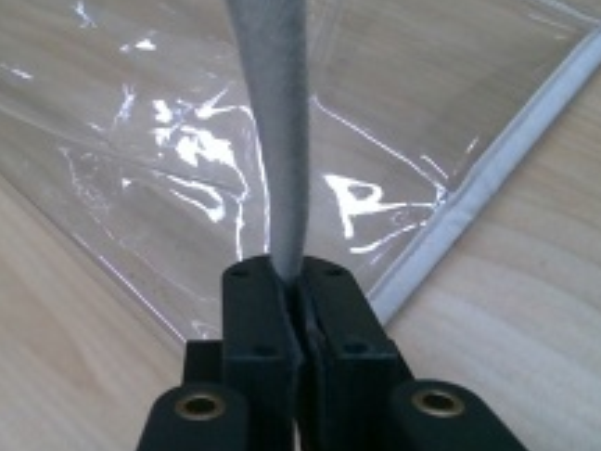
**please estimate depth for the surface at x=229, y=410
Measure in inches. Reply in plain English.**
The range from the camera to the surface at x=229, y=410 is 2.7 inches.

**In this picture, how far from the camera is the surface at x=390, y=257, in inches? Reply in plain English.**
The distance between the lens and the surface at x=390, y=257 is 7.7 inches.

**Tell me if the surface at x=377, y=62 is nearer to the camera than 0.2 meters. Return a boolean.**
False

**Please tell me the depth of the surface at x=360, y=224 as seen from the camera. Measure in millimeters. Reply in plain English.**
Seen from the camera, the surface at x=360, y=224 lies at a depth of 203 millimeters.

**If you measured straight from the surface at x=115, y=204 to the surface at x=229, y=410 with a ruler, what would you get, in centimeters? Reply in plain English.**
Measured point to point, the surface at x=115, y=204 and the surface at x=229, y=410 are 15.1 centimeters apart.

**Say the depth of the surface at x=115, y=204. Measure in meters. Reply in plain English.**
The surface at x=115, y=204 appears at a camera distance of 0.205 meters.

